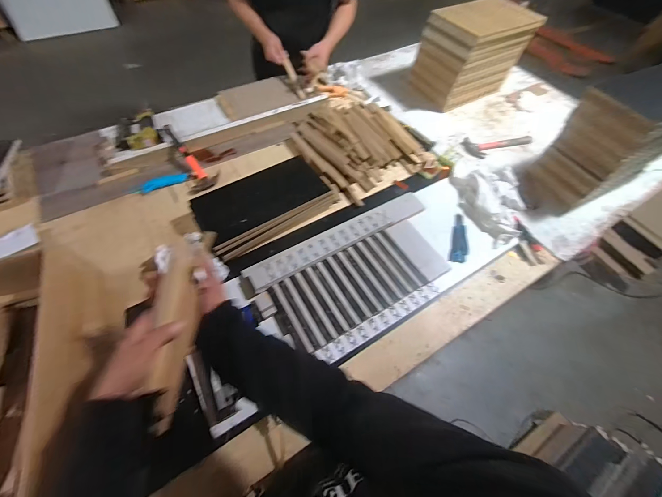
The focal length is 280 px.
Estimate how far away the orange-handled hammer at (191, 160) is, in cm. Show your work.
Edge pixels: (167, 124), (202, 191)
True size across the view ≈ 24.2 cm
Apparent size = √((202 - 167)² + (191 - 124)²) = 76 px
Distance = focal length × true size / apparent size = 280 × 24.2 / 76 = 89.2 cm
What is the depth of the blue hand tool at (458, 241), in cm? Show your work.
Edge pixels: (460, 214), (454, 262)
True size across the view ≈ 14.0 cm
Apparent size = √((460 - 454)² + (262 - 214)²) = 48 px
Distance = focal length × true size / apparent size = 280 × 14.0 / 48 = 81.7 cm
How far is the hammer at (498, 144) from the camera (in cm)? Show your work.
Edge pixels: (461, 144), (532, 142)
True size across the view ≈ 27.1 cm
Apparent size = √((532 - 461)² + (144 - 142)²) = 71 px
Distance = focal length × true size / apparent size = 280 × 27.1 / 71 = 106.9 cm
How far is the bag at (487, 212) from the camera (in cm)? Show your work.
Edge pixels: (478, 167), (505, 247)
True size across the view ≈ 25.7 cm
Apparent size = √((505 - 478)² + (247 - 167)²) = 84 px
Distance = focal length × true size / apparent size = 280 × 25.7 / 84 = 85.7 cm
